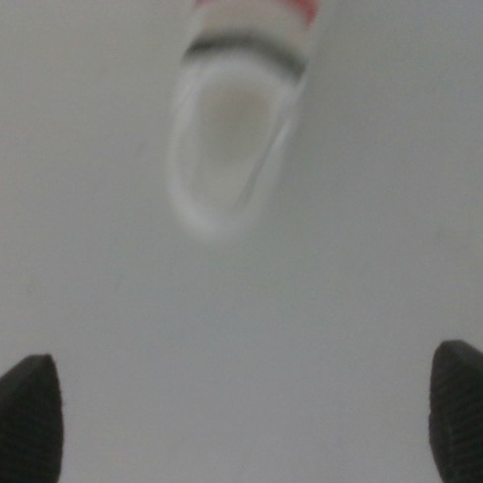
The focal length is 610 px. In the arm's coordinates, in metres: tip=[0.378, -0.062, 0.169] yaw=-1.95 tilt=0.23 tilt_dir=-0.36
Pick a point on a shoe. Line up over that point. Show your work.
Shoe: at (238, 134)
Going straight down, the gripper lands at: (243, 271)
Error right in the picture ≈ 0.000 m
Error up in the picture ≈ 0.057 m
Picture right, in the arm's axes = (cos(yaw), sin(yaw)) = (cos(-1.95), sin(-1.95)) = (-0.370, -0.929)
Picture up, in the arm's axes = (-sin(yaw), cos(yaw)) = (0.929, -0.370)
Move = error right × picture right + error up × picture up = 0.000 × (-0.370, -0.929) + 0.057 × (0.929, -0.370) = (0.053, -0.021) m
New position = tip + move = (0.378, -0.062) + (0.053, -0.021) = (0.431, -0.083) m
Length of the move = √(0.053² + (-0.021)²) = 0.057 m
Already lined up (within 0.02 m)? 0.057 ≥ 0.02, so no
